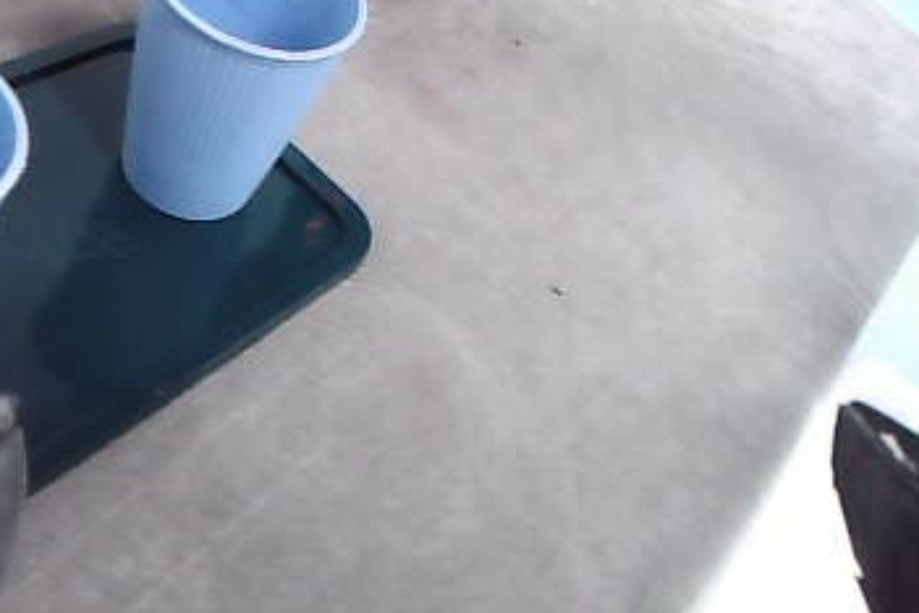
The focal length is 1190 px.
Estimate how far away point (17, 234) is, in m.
0.454
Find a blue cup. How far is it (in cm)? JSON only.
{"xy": [221, 79], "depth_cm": 42.8}
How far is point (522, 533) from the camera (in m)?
0.460
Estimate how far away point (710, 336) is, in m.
0.587
